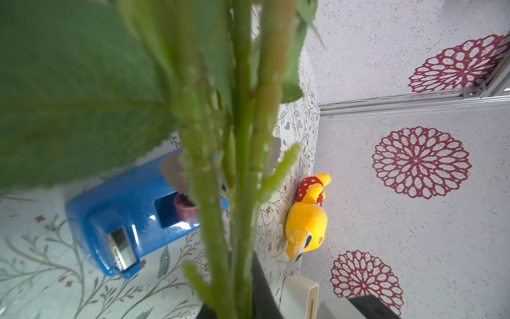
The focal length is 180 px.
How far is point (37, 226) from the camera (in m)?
0.100
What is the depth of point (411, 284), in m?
0.450
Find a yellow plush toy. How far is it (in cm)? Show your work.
Location: (307, 218)
Edges: (288, 214), (327, 219)
Apparent span = sqrt((327 - 288)^2 + (219 - 214)^2) = 39 px
Real span ≈ 8.0 cm
Distance from the camera = focal length * real span / apparent span = 180 * 8.0 / 39 = 36.9 cm
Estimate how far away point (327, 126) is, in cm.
67.1
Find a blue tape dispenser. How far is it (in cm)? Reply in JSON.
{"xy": [123, 218], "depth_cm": 10.7}
